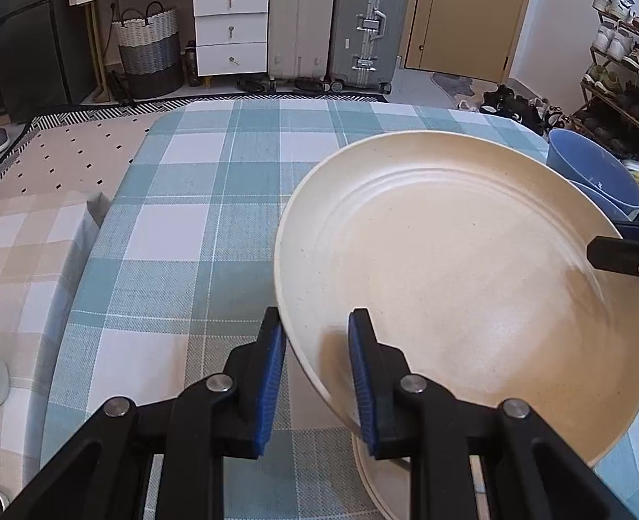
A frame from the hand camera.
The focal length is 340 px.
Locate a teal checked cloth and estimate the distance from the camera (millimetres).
column 194, row 225, 368 mm
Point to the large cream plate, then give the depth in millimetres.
column 466, row 281, 181 mm
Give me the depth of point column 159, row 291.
It's about 308 mm away.
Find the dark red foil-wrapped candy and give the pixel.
This photo doesn't show any dark red foil-wrapped candy.
